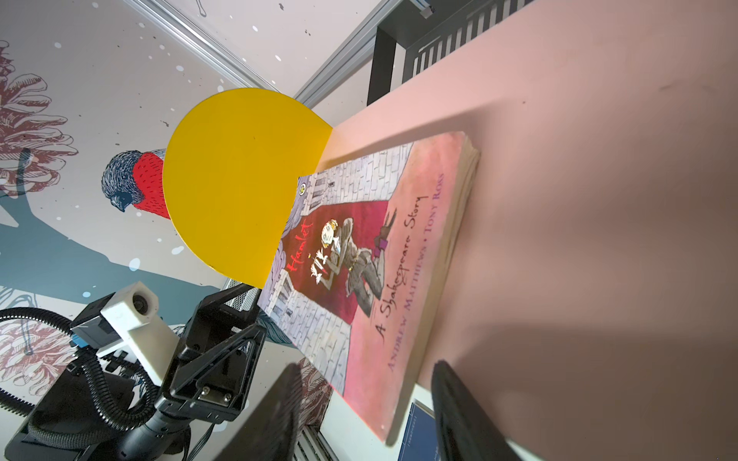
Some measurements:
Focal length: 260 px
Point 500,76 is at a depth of 14.1 centimeters.
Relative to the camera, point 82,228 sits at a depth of 49.6 centimeters.
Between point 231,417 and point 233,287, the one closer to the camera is point 231,417.
